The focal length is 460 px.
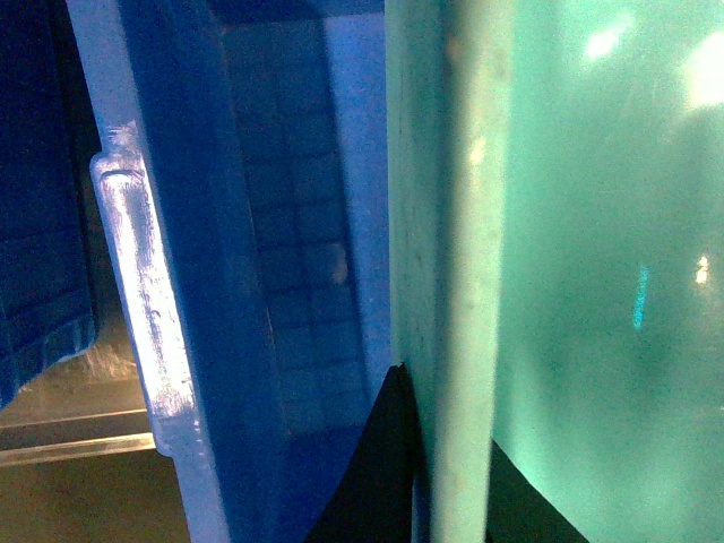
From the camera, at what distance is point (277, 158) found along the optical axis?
1.022ft

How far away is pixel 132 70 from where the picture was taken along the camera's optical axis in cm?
14.3

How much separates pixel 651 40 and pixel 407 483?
146mm

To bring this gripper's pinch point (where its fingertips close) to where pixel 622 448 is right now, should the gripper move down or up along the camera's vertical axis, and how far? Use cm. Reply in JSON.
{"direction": "down", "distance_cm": 3.5}

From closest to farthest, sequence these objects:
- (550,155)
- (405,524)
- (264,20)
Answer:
(405,524) → (550,155) → (264,20)

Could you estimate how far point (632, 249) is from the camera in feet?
0.49

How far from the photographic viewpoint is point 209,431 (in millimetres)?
169

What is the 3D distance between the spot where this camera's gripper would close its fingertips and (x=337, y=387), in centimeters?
26.0

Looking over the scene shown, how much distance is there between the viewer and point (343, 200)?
0.32m

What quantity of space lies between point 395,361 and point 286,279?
0.23m

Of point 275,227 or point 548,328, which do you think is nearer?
point 548,328

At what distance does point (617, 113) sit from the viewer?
0.14m

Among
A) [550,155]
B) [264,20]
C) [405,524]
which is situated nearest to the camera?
[405,524]

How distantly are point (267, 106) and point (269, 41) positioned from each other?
0.04 metres

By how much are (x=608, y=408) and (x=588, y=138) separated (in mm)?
90

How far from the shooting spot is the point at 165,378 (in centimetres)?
16.1

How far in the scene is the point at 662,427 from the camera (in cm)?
15.9

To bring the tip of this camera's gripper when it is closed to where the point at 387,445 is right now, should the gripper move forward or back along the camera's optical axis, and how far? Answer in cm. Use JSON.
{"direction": "back", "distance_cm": 2.5}

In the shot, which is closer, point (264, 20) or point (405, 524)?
point (405, 524)

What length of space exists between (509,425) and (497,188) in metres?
0.12

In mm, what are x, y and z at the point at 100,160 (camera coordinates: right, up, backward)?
(-88, 39, -146)

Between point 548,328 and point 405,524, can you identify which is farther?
point 548,328

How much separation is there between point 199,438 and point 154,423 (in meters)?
0.02

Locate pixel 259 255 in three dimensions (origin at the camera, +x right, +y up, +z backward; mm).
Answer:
(-80, 19, -323)

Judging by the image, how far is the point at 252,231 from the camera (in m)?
0.32

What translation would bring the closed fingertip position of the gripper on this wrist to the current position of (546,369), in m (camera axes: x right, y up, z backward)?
(0.048, -0.006, -0.051)

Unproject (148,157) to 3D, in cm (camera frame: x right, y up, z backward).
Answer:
(-7.3, 4.1, -14.8)
